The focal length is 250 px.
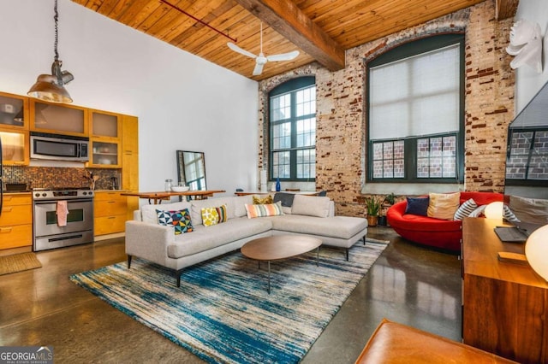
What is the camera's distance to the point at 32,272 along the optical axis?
2.96 m

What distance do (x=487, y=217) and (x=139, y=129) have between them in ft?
18.7

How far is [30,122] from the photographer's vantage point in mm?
3768

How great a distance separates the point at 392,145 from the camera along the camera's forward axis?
18.3ft

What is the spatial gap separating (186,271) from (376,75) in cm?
559

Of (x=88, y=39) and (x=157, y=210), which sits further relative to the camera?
(x=88, y=39)

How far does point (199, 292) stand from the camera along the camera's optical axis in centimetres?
242

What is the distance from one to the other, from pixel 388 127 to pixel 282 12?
128 inches

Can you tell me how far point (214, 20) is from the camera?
471 cm

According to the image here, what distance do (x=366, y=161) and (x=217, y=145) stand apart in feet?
12.3

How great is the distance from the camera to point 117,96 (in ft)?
15.8

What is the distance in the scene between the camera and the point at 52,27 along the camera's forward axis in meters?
4.09

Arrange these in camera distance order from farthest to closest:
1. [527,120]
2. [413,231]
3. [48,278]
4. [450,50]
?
[450,50]
[413,231]
[48,278]
[527,120]

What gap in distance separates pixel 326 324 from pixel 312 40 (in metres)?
4.68

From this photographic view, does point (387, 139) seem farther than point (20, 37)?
Yes

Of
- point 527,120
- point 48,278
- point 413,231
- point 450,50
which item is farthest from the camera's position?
point 450,50

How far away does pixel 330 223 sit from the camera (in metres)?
3.53

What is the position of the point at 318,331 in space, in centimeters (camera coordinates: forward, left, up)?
(181, -32, -107)

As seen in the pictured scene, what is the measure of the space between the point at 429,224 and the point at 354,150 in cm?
263

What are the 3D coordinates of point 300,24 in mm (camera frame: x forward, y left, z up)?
(4406, -456, 2757)

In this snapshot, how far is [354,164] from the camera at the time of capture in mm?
5871

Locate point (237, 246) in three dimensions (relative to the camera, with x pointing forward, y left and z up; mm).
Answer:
(3357, 484, -860)
